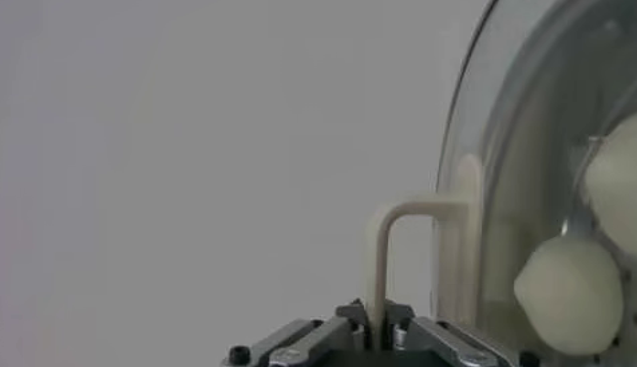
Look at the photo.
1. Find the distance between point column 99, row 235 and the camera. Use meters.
approximately 0.494 m
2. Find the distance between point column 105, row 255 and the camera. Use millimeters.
approximately 495 mm
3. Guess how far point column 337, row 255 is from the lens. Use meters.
approximately 0.473 m
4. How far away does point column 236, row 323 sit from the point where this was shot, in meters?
approximately 0.487 m
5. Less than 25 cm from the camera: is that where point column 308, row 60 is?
nope
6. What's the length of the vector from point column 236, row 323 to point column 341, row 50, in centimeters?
approximately 31.2 cm
